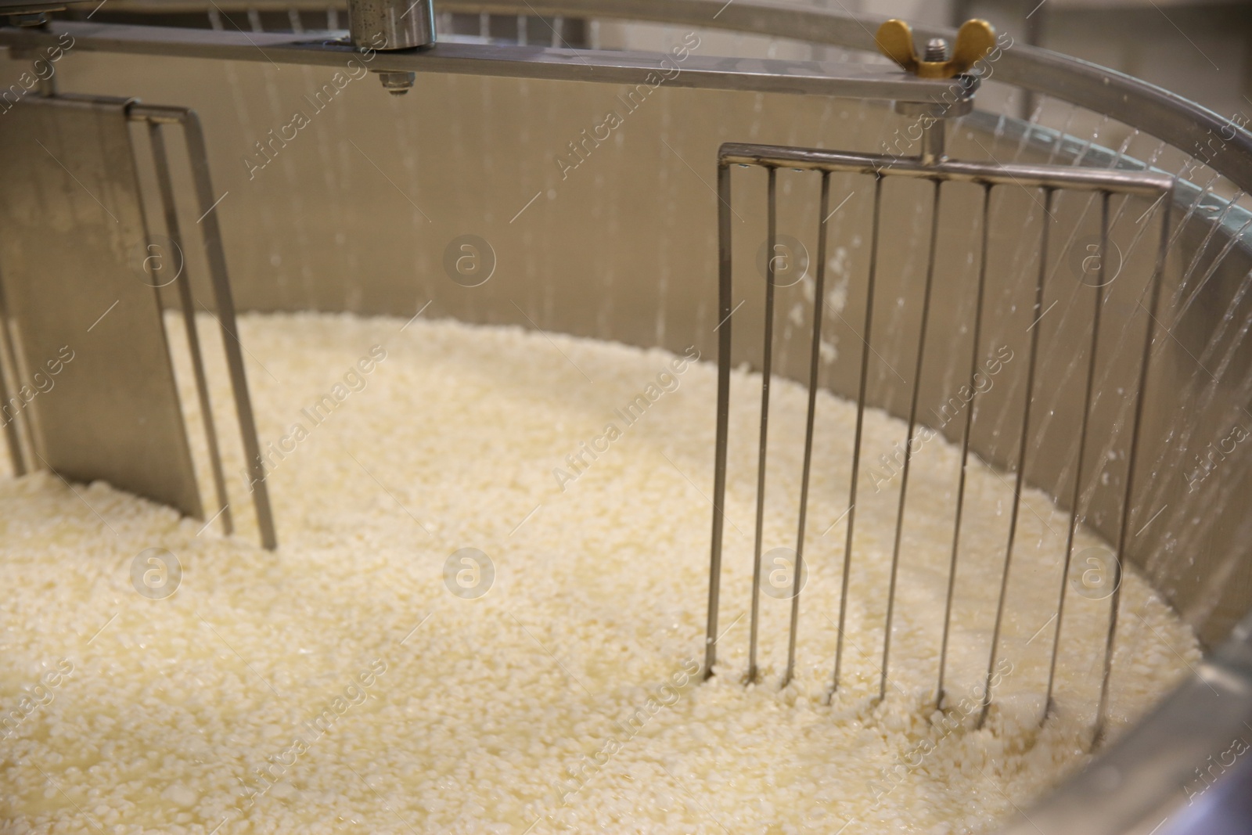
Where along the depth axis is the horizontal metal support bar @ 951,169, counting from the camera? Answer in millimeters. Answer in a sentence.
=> From where the picture was taken, the horizontal metal support bar @ 951,169 is about 928 mm away.
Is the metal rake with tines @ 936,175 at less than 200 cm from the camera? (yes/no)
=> yes
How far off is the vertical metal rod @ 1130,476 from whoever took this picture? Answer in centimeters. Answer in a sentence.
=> The estimated depth of the vertical metal rod @ 1130,476 from the camera is 91.9 cm.
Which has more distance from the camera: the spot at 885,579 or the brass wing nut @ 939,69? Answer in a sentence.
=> From the camera's viewpoint, the farther of the brass wing nut @ 939,69 and the spot at 885,579 is the spot at 885,579.
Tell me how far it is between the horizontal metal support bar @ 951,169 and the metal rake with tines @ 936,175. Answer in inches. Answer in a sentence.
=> In the real scene, the horizontal metal support bar @ 951,169 and the metal rake with tines @ 936,175 are separated by 0.5 in, point to point.
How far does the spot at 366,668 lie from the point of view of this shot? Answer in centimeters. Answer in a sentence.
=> Measured from the camera, the spot at 366,668 is 113.3 cm away.
